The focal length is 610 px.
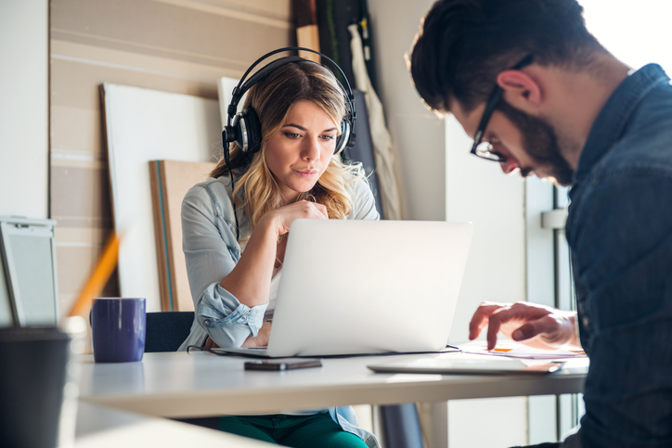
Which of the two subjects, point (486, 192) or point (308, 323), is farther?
point (486, 192)

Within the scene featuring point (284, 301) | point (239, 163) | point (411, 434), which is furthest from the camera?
point (411, 434)

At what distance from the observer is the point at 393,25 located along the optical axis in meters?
2.98

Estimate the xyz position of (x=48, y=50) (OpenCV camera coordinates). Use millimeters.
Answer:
(-1235, -746, 2627)

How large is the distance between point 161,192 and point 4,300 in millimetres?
753

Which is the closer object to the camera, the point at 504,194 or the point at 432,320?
the point at 432,320

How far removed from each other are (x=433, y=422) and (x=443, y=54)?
6.80 feet

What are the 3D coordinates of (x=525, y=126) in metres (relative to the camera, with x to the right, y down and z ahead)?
(0.27, -0.14, 0.86)

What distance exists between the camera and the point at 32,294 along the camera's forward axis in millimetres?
2436

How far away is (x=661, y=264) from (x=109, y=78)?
263cm

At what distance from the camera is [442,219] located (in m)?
2.66

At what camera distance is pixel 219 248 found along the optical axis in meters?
1.46

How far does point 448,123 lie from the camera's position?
2617 millimetres

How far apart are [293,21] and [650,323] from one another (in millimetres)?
3042

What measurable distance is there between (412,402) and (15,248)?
2.12 m

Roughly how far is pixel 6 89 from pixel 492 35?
2314 millimetres

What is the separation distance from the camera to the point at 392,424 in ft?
7.86

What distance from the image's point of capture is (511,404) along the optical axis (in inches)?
104

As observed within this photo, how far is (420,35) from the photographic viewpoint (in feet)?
3.18

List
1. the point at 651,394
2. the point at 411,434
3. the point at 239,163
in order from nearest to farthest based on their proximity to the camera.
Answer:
1. the point at 651,394
2. the point at 239,163
3. the point at 411,434

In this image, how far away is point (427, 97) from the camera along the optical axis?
992 millimetres

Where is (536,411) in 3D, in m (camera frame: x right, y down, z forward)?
(0.87, 0.81, 2.65)
